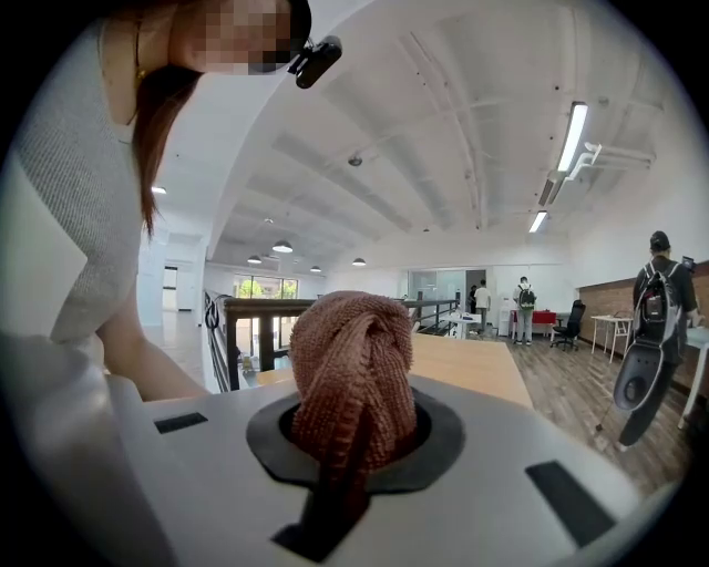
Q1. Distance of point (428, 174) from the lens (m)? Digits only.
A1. 3.21

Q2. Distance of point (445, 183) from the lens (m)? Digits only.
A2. 3.40

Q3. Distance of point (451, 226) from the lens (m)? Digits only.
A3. 5.71

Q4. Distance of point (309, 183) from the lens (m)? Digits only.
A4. 3.77

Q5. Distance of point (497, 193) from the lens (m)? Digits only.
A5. 3.12

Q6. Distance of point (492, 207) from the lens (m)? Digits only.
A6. 3.81

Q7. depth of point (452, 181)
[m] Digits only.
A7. 3.25

